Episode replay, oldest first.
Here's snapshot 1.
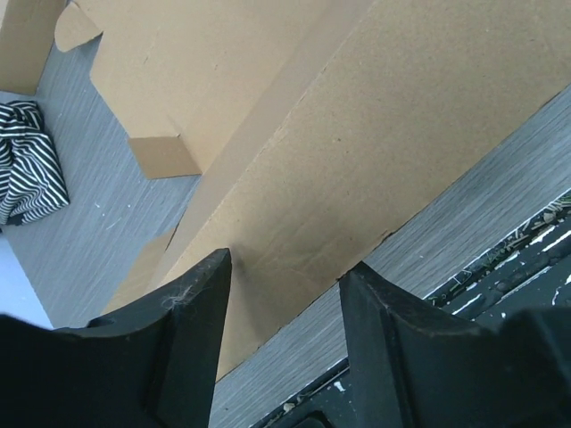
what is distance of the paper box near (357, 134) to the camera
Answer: 12 cm
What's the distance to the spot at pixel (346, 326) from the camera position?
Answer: 13 cm
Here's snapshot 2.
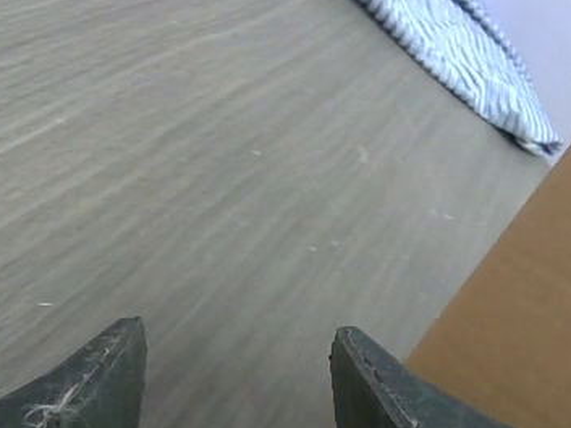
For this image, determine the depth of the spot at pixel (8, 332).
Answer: 19 cm
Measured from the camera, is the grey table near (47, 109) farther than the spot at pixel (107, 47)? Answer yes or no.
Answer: No
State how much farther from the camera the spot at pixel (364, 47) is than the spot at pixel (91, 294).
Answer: 27 cm
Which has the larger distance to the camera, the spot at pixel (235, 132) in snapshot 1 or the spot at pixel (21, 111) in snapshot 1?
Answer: The spot at pixel (21, 111) in snapshot 1
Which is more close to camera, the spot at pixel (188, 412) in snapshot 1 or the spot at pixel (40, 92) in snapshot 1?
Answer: The spot at pixel (188, 412) in snapshot 1
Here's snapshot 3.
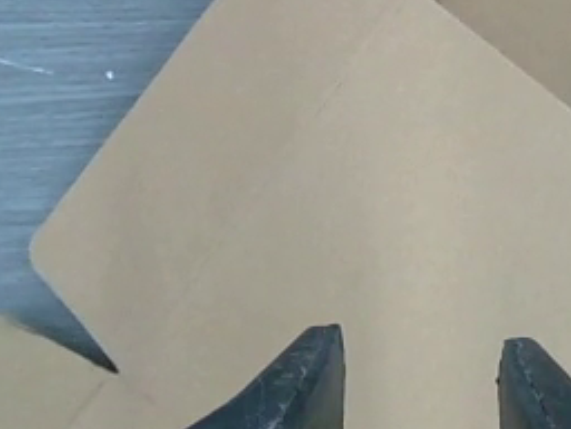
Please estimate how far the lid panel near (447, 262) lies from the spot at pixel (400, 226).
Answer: 2 cm
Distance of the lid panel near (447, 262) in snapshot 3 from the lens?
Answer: 31 cm
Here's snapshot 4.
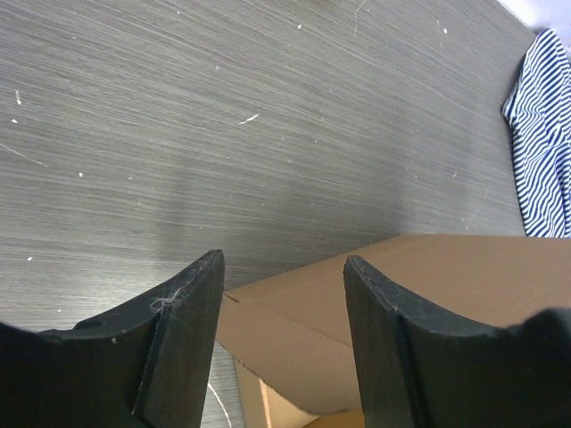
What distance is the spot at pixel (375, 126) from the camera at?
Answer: 44 cm
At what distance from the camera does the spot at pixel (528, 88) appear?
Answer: 61 cm
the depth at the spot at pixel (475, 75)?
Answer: 55 cm
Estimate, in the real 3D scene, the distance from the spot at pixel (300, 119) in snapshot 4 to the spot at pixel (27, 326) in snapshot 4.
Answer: 31 cm
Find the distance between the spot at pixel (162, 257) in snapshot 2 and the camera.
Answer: 25 cm
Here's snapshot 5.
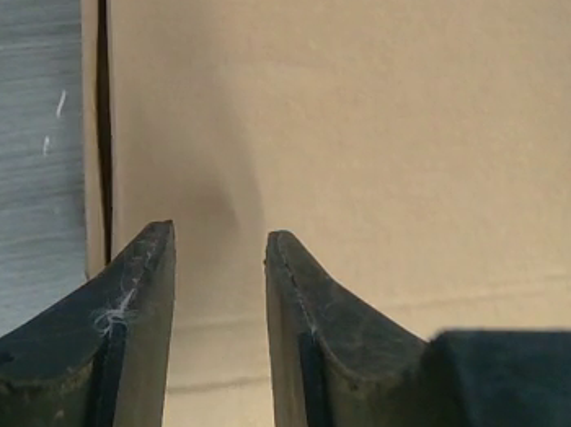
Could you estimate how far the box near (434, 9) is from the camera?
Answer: 20 cm
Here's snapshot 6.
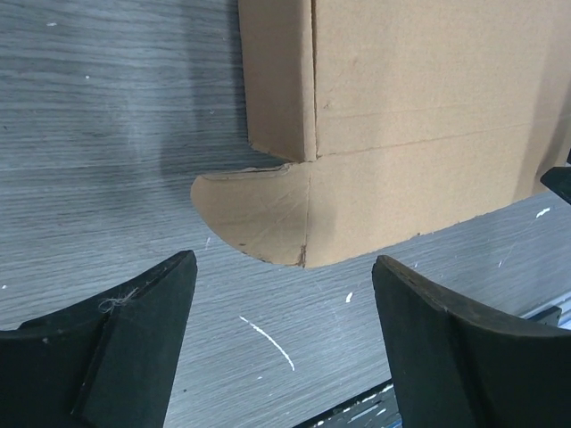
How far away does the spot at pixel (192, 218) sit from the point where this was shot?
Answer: 20 cm
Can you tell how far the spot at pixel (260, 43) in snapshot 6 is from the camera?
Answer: 16 cm
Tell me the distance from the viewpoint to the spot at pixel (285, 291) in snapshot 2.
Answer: 30 cm
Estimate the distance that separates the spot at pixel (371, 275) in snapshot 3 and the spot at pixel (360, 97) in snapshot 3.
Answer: 7 cm
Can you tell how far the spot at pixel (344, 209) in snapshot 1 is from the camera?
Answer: 12 cm
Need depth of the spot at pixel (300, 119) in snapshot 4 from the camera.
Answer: 38 cm
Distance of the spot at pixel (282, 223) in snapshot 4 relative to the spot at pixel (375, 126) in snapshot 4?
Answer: 18 cm
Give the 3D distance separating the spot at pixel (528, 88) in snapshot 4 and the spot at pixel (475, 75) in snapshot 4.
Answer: 14 cm
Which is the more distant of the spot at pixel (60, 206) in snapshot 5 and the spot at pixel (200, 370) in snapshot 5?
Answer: The spot at pixel (60, 206) in snapshot 5
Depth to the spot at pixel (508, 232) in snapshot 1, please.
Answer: 23 cm
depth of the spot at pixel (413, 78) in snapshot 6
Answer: 16 cm
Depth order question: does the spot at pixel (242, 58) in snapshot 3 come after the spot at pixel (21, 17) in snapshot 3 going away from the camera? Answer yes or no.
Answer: No
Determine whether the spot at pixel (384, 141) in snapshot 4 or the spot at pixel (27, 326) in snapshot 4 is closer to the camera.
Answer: The spot at pixel (27, 326) in snapshot 4
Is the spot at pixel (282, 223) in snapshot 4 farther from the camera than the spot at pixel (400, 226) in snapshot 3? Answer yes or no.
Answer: Yes
